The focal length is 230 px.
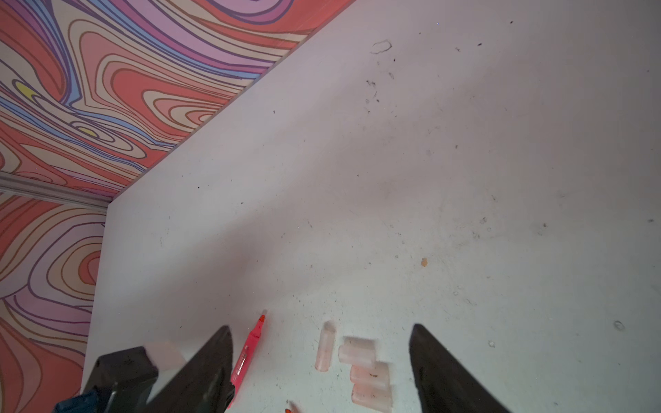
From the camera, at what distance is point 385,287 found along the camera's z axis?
9.60 inches

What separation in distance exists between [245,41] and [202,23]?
2.79 inches

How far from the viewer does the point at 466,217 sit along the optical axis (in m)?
0.22

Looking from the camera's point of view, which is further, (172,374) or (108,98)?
(108,98)

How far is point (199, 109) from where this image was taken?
1.725 ft

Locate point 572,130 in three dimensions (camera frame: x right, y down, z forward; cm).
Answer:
(21.8, -6.0, 19.7)

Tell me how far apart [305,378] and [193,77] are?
0.53m

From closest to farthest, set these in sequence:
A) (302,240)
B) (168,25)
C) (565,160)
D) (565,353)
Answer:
1. (565,353)
2. (565,160)
3. (302,240)
4. (168,25)

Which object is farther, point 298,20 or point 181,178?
point 181,178

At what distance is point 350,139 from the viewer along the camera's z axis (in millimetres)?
309

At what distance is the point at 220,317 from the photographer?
35.6 cm

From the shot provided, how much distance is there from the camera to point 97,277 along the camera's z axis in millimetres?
621

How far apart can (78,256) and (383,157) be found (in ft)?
2.80

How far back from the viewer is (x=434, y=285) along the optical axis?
221mm

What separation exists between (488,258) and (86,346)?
90.0cm

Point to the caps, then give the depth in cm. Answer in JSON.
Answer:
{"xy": [368, 375], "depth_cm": 23.1}

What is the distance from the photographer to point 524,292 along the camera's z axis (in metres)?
0.19

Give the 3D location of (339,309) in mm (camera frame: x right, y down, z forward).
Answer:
(26, 111, 264)
